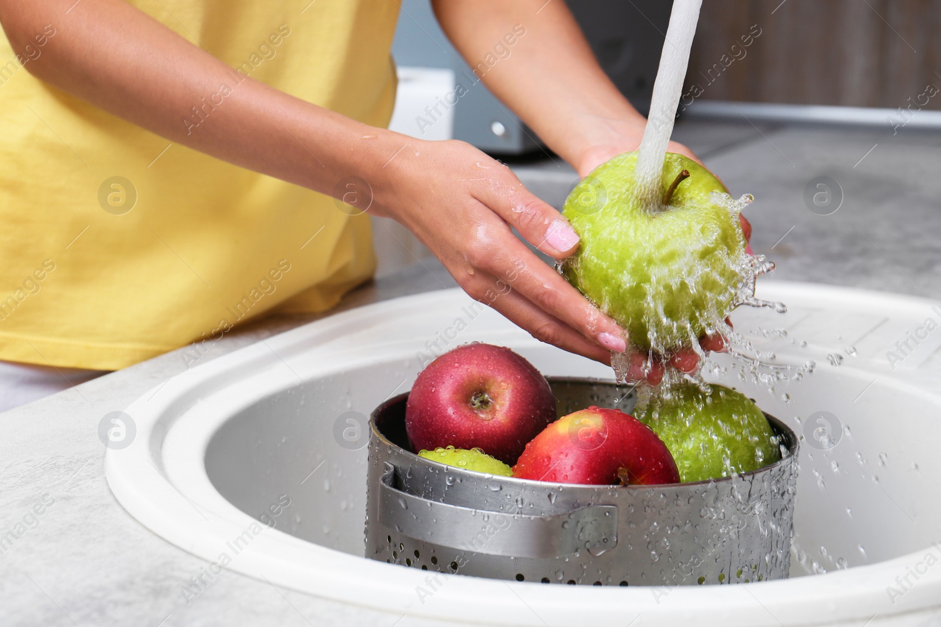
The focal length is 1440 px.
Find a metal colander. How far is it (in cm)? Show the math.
Location: (577, 513)
Endpoints: (370, 502), (788, 528)
Size in pixels = sqrt((788 - 370)**2 + (528 - 502)**2) = 419 px
Physical size ~ 18.3 cm
Distance from the camera = focal length * physical size / size in pixels = 1440 * 18.3 / 419 = 62.9 cm
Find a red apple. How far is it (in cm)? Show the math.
Location: (597, 452)
Endpoints: (524, 451), (671, 456)
Size in pixels = sqrt((671 - 524)**2 + (456 - 451)**2) = 147 px
Physical size ~ 6.6 cm
Distance from the camera = focal length * physical size / size in pixels = 1440 * 6.6 / 147 = 64.7 cm
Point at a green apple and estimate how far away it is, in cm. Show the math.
Location: (656, 252)
Endpoints: (601, 166), (707, 331)
Size in pixels = sqrt((707 - 601)**2 + (331 - 166)**2) = 196 px
Physical size ~ 9.4 cm
Distance from the camera = focal length * physical size / size in pixels = 1440 * 9.4 / 196 = 69.1 cm
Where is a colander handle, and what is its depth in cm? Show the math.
Location: (494, 526)
Endpoints: (377, 512), (616, 540)
Size in pixels = sqrt((616 - 377)**2 + (540 - 512)**2) = 241 px
Physical size ~ 10.3 cm
Distance from the camera = focal length * physical size / size in pixels = 1440 * 10.3 / 241 = 61.5 cm
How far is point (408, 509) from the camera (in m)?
0.63
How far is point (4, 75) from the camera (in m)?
0.84
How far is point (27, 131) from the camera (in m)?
0.84
